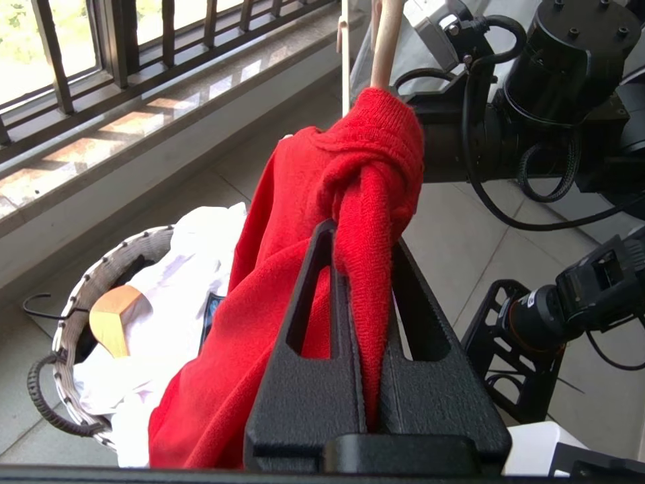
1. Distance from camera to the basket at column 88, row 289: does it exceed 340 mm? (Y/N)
Y
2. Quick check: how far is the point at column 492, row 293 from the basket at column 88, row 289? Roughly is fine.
I'd say 660 mm.
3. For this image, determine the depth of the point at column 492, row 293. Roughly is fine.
It's about 735 mm away.
